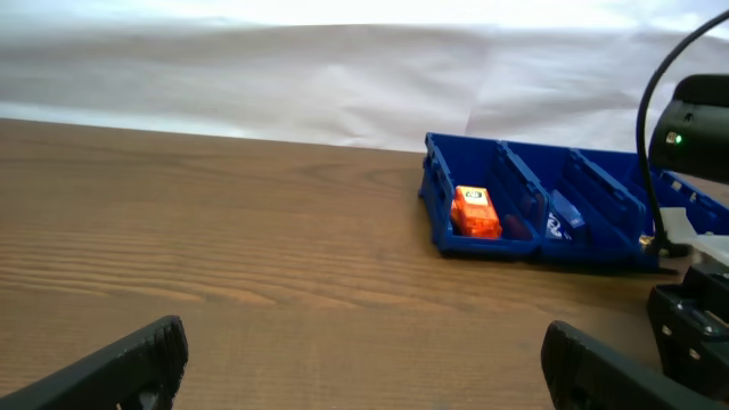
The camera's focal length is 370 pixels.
Judging by depth only, is pixel (51, 55) nearer to the viewer than pixel (537, 215)? Write 1 for yes and 0 for no.
0

What's the range from the camera to pixel (92, 178)? I need it in cm. Number only.
46.6

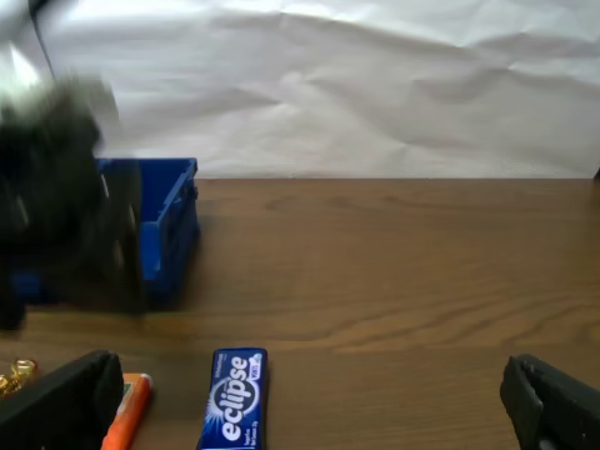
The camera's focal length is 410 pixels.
Judging by depth only, is pixel (130, 228) nearer to the viewer than pixel (158, 163)? Write 1 for yes and 0 for no.
1

What's the range from the camera to pixel (171, 409)? I need it in cm. Number only.
27.9

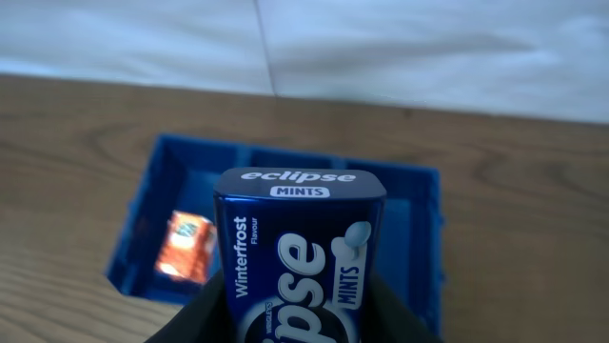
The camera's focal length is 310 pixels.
Judging by depth only, is pixel (157, 65) nearer to the viewer than pixel (533, 272)? Write 1 for yes and 0 for no.
0

What's the range from the camera to pixel (217, 59)? I need it in cm. Number only.
38.9

